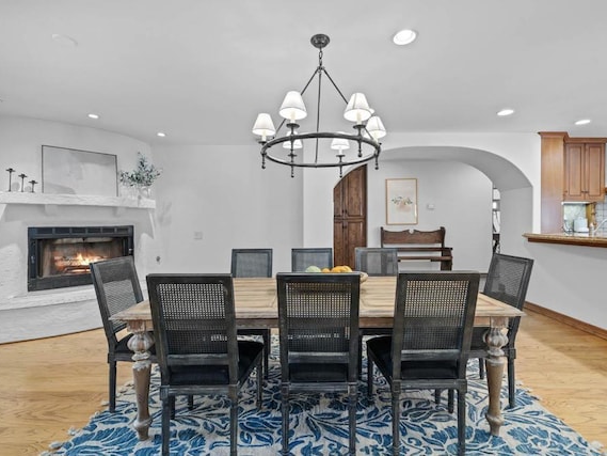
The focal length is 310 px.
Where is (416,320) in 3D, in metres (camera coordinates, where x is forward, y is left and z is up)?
(1.46, -0.54, -0.44)

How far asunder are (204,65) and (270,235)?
2659 millimetres

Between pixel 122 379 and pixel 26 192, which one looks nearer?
pixel 122 379

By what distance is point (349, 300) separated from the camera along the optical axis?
4.67 feet

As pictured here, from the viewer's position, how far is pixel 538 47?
203 centimetres

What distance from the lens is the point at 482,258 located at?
19.4ft

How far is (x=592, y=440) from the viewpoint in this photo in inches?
63.4

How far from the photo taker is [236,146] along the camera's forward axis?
15.2ft

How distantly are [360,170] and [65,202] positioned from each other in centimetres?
451

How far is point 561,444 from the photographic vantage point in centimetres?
158

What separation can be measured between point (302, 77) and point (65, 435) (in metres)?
2.78

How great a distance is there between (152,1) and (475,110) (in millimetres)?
2952

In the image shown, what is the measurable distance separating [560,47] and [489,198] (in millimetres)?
4348

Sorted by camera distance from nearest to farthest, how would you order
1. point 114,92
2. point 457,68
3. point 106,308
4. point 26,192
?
point 106,308
point 457,68
point 114,92
point 26,192

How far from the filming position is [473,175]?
19.3 ft

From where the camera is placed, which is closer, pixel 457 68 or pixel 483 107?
pixel 457 68

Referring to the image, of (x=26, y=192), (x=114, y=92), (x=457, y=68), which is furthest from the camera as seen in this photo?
(x=26, y=192)

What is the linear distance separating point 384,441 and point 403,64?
2.44m

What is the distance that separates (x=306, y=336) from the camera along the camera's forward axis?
150 centimetres

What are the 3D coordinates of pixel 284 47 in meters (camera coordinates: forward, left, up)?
(2.07, 0.12, 1.19)

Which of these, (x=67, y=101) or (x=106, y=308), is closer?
(x=106, y=308)

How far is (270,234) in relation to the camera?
183 inches

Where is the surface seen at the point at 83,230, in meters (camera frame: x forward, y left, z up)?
(3.81, 2.58, -0.03)
